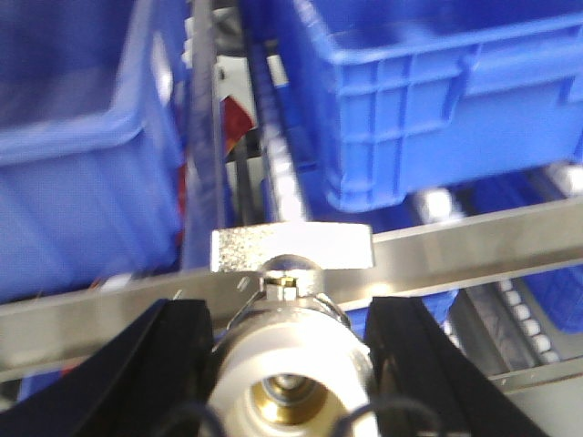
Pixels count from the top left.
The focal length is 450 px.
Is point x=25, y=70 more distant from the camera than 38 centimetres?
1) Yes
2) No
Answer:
1) Yes
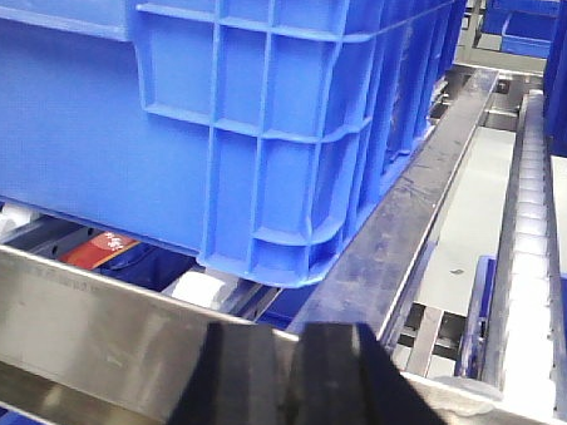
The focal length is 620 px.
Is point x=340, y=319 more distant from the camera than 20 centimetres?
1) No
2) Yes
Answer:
2) Yes
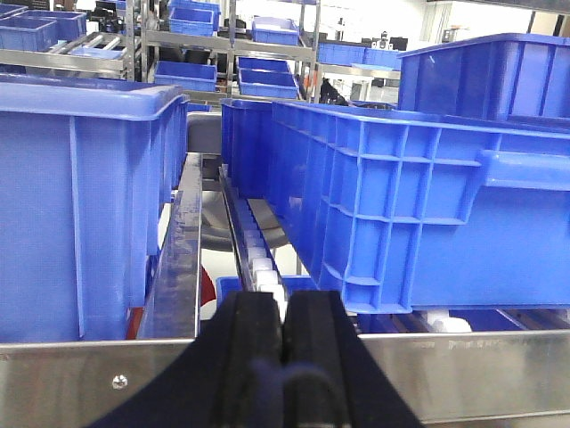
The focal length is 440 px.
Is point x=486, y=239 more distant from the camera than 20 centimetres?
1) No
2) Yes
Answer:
2) Yes
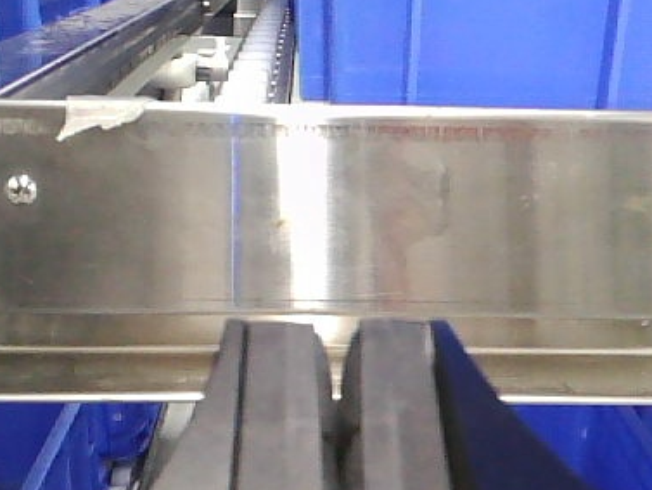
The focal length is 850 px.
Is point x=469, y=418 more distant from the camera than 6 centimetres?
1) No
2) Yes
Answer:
2) Yes
